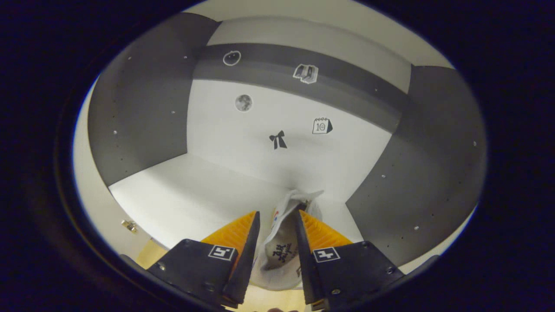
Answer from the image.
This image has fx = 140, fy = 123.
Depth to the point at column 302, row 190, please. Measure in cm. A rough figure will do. Approximately 35 cm
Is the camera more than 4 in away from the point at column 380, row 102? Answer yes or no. Yes
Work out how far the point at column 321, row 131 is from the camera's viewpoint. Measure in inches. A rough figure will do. Approximately 11 in
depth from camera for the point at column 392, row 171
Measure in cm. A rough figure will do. Approximately 20 cm
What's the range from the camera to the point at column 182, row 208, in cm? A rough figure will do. Approximately 17 cm
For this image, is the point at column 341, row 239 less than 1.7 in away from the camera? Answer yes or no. No
